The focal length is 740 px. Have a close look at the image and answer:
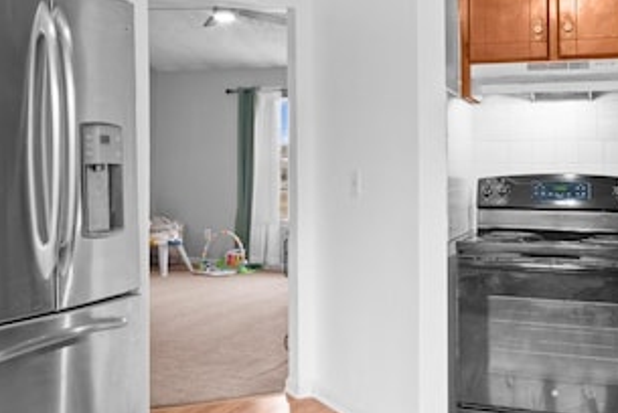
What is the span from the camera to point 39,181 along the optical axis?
2119 mm

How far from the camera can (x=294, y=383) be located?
161 inches

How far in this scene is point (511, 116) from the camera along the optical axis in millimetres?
3689

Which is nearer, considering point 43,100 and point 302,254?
point 43,100

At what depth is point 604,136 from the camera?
3.56 meters

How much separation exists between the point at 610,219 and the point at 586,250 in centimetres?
62

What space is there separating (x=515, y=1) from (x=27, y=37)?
219 cm

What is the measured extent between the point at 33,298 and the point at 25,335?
10 cm

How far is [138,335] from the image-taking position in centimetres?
262

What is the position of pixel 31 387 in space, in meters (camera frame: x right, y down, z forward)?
(-0.80, 0.52, 2.13)

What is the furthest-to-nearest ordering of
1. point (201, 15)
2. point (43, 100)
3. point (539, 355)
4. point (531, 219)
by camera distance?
1. point (201, 15)
2. point (531, 219)
3. point (539, 355)
4. point (43, 100)

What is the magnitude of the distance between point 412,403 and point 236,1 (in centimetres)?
216

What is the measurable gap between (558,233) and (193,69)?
734 centimetres

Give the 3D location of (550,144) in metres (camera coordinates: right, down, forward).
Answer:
(1.16, -0.30, 3.62)

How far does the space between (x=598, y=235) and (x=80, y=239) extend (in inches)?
91.3

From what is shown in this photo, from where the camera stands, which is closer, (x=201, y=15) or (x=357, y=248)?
(x=357, y=248)

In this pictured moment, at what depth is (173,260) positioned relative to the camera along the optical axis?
9.96 m

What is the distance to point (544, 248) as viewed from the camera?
9.88 ft

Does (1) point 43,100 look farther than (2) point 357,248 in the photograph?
No

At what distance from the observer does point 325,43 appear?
389 centimetres

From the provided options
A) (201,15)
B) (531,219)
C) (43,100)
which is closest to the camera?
(43,100)

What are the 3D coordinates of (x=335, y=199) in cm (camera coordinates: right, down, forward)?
(13, -4, 386)

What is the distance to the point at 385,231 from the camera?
3442 mm
